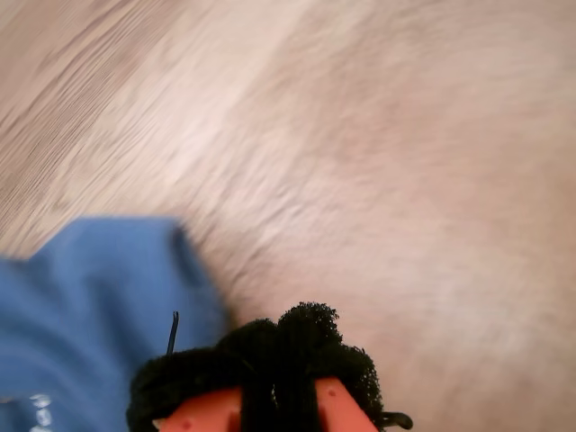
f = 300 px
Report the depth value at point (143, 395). Looks like 0.075 m.
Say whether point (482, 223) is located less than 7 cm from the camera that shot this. no
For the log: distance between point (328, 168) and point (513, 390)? Around 0.126 m.
